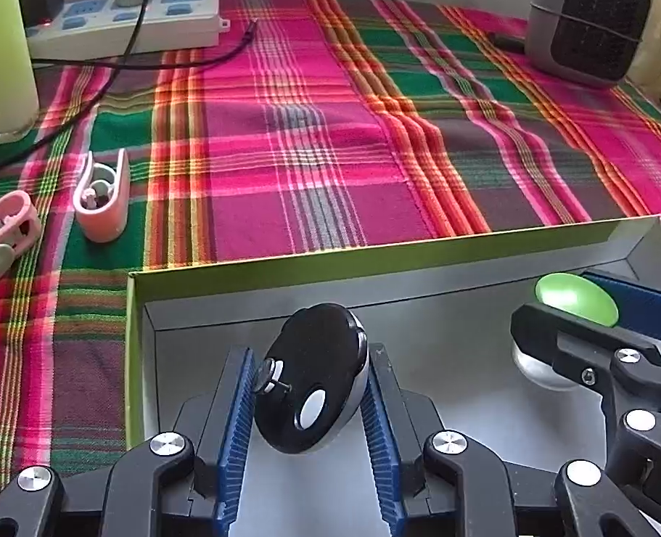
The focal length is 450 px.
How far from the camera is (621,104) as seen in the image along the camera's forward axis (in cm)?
34.0

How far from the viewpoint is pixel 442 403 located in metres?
0.150

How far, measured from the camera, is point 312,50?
0.981 ft

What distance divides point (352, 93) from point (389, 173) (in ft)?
0.254

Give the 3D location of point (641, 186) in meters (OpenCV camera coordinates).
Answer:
(0.219, -0.054, 0.255)

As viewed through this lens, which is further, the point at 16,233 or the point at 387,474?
the point at 16,233

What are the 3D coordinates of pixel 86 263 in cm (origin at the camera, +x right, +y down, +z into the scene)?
(-10.0, -0.1, 16.4)

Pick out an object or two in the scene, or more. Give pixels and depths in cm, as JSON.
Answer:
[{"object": "grey heater", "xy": [592, 13], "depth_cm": 28.4}, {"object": "power strip", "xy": [125, 22], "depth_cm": 25.7}, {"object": "shallow white box", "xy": [232, 276], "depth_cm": 13.7}]

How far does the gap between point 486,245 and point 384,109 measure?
0.135 metres

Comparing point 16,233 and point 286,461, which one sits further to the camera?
point 16,233

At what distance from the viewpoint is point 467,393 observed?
0.153 m

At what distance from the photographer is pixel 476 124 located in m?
0.260

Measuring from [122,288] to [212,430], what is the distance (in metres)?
0.099

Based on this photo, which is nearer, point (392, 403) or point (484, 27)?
point (392, 403)

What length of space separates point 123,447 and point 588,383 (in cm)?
14.3

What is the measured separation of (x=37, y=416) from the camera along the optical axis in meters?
0.125

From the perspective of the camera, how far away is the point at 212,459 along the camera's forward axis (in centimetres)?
7.5

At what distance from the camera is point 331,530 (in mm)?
120
